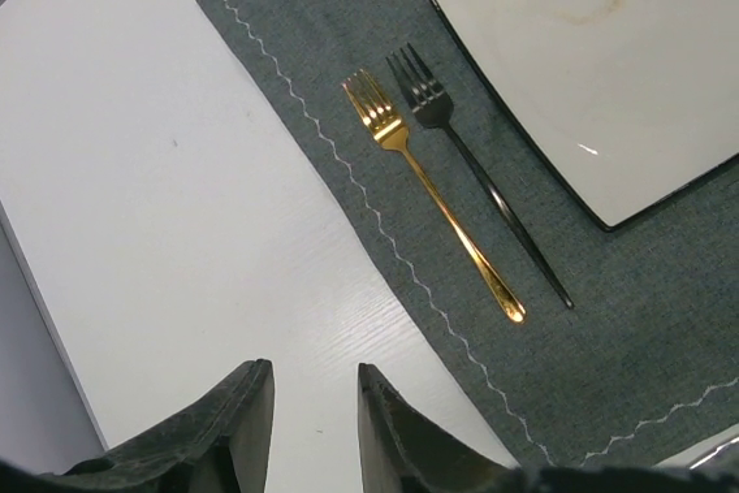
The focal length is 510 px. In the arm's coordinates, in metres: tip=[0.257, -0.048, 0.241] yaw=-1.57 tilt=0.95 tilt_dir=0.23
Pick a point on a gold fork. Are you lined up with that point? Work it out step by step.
Gold fork: at (379, 115)
Spot straight below the gripper: (426, 345)
Error right in the picture ≈ -0.033 m
Error up in the picture ≈ 0.170 m
Picture right, in the arm's axes = (cos(yaw), sin(yaw)) = (cos(-1.57), sin(-1.57)) = (0.001, -1.000)
Picture up, in the arm's axes = (-sin(yaw), cos(yaw)) = (1.000, 0.001)
Move = error right × picture right + error up × picture up = -0.033 × (0.001, -1.000) + 0.170 × (1.000, 0.001) = (0.170, 0.033) m
New position = tip + move = (0.257, -0.048) + (0.170, 0.033) = (0.427, -0.015) m
Distance to move = √(0.170² + 0.033²) = 0.173 m
Lined up (within 0.02 m)? 0.173 ≥ 0.02, so no
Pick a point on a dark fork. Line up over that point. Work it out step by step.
Dark fork: at (424, 94)
Spot straight below the gripper: (426, 345)
Error right in the picture ≈ 0.000 m
Error up in the picture ≈ 0.181 m
Picture right, in the arm's axes = (cos(yaw), sin(yaw)) = (cos(-1.57), sin(-1.57)) = (0.001, -1.000)
Picture up, in the arm's axes = (-sin(yaw), cos(yaw)) = (1.000, 0.001)
Move = error right × picture right + error up × picture up = 0.000 × (0.001, -1.000) + 0.181 × (1.000, 0.001) = (0.181, 0.000) m
New position = tip + move = (0.257, -0.048) + (0.181, 0.000) = (0.438, -0.048) m
Distance to move = √(0.181² + 0.000²) = 0.181 m
Lined up before the move (within 0.02 m)? 0.181 ≥ 0.02, so no
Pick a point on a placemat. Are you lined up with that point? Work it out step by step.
Placemat: at (627, 377)
Spot straight below the gripper: (426, 345)
Error right in the picture ≈ 0.129 m
Error up in the picture ≈ -0.019 m
Picture right, in the arm's axes = (cos(yaw), sin(yaw)) = (cos(-1.57), sin(-1.57)) = (0.001, -1.000)
Picture up, in the arm's axes = (-sin(yaw), cos(yaw)) = (1.000, 0.001)
Move = error right × picture right + error up × picture up = 0.129 × (0.001, -1.000) + (-0.019) × (1.000, 0.001) = (-0.019, -0.129) m
New position = tip + move = (0.257, -0.048) + (-0.019, -0.129) = (0.238, -0.177) m
Distance to move = √((-0.019)² + (-0.129)²) = 0.130 m
Lined up (within 0.02 m)? 0.130 ≥ 0.02, so no
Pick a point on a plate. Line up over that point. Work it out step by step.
Plate: at (618, 85)
Spot straight below the gripper: (426, 345)
Error right in the picture ≈ 0.124 m
Error up in the picture ≈ 0.168 m
Picture right, in the arm's axes = (cos(yaw), sin(yaw)) = (cos(-1.57), sin(-1.57)) = (0.001, -1.000)
Picture up, in the arm's axes = (-sin(yaw), cos(yaw)) = (1.000, 0.001)
Move = error right × picture right + error up × picture up = 0.124 × (0.001, -1.000) + 0.168 × (1.000, 0.001) = (0.168, -0.124) m
New position = tip + move = (0.257, -0.048) + (0.168, -0.124) = (0.425, -0.172) m
Distance to move = √(0.168² + (-0.124)²) = 0.209 m
Lined up before the move (within 0.02 m)? 0.209 ≥ 0.02, so no
